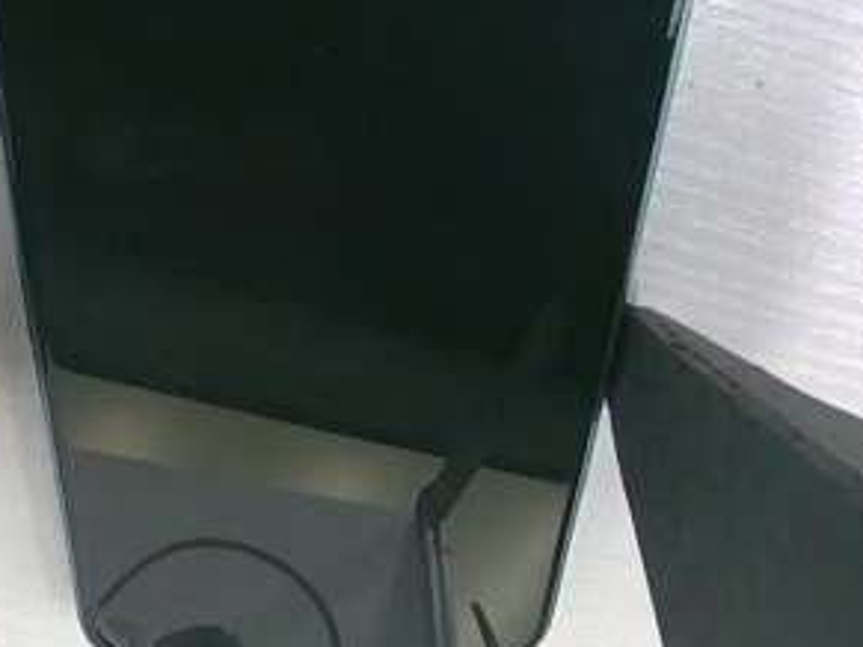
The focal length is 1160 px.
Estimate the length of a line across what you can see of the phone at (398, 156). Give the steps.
True size ≈ 6.7 cm
Edge pixels: (7, 153), (653, 158)
Size in pixels = √((653 - 7)² + (158 - 153)²) = 646 px
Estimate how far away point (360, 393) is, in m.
0.139
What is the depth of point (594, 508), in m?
0.171
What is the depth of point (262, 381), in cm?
13.8
